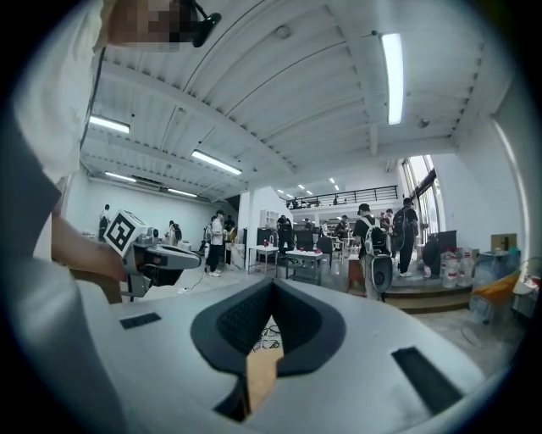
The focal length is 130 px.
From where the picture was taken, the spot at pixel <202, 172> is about 3339 millimetres away.
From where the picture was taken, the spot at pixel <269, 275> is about 3450 millimetres away.
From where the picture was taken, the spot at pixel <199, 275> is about 2855 millimetres away.
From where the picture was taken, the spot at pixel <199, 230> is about 5539 millimetres away.
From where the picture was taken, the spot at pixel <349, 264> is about 2038 millimetres away.
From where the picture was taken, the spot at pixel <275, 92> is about 1322 millimetres away.
